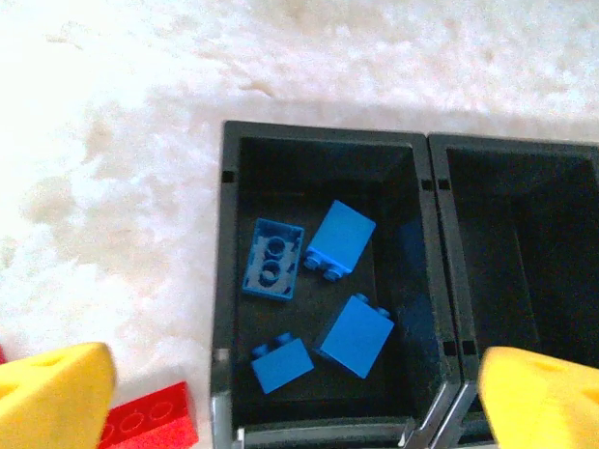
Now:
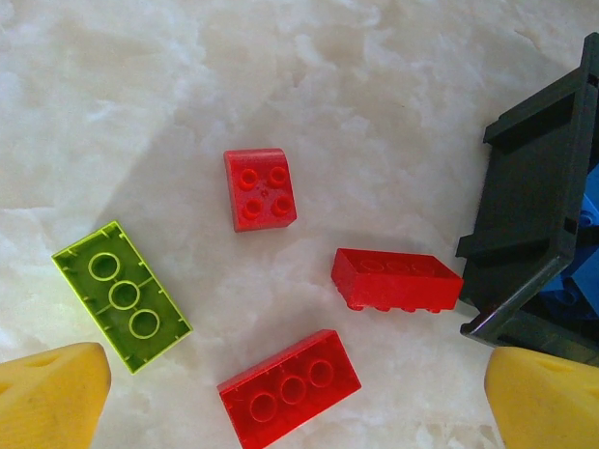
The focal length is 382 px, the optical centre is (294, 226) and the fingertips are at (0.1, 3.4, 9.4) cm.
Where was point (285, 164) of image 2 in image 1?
out of view
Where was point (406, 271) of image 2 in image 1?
[137, 427]
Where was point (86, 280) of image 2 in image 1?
out of view
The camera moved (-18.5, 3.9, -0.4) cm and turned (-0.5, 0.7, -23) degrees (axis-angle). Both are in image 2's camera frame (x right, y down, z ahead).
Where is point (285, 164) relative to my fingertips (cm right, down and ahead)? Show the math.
Same point in image 1: out of view, so can't triangulate
Depth by eye ≈ 21.0 cm
Right of the camera = (x - centre x) * depth / focal length = (285 - 294) * 21.0 / 382 = -0.5 cm
Down from the camera = (y - centre y) * depth / focal length = (164 - 226) * 21.0 / 382 = -3.4 cm
From the fingertips = (right, down, depth) - fingertips = (-0.5, -3.4, 21.0) - (0.1, 3.4, 9.4) = (-0.6, -6.8, 11.6) cm
If I closed now, would that point be between the fingertips? no
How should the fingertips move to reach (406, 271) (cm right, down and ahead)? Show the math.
Same point in image 1: (137, 427)
Lens distortion: small
Without the rotation = (137, 427) rotated by (0.5, -0.7, 23) degrees = (66, 346)
Disparity in x = 66 - 406 = -340 px
Pixels from centre = 66 - 294 = -228 px
Depth = (focal length * move right - pixels from centre * move ahead) / disparity = (382 * (-18.5) - (-228) * (-0.4)) / (-340) = (-7067 - 91.2) / (-340) = -7158.2 / (-340) = 21.1 cm
Right of the camera = (x - centre x) * depth / focal length = (406 - 294) * 21.1 / 382 = 6.2 cm
Down from the camera = (y - centre y) * depth / focal length = (271 - 226) * 21.1 / 382 = 2.5 cm
From the fingertips = (right, down, depth) - fingertips = (6.2, 2.5, 21.1) - (0.1, 3.4, 9.4) = (6.1, -0.9, 11.7) cm
If I closed now, would that point be between the fingertips? no
